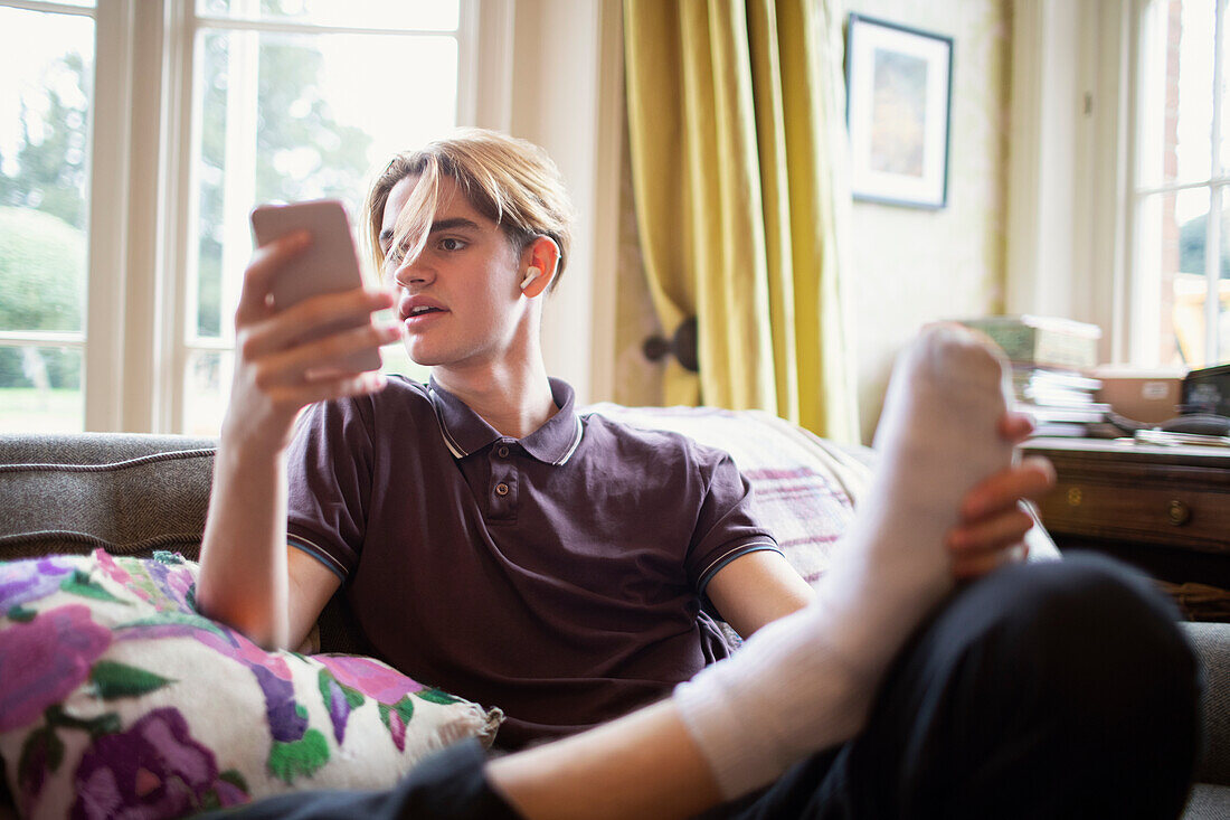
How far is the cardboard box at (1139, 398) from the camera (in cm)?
208.8
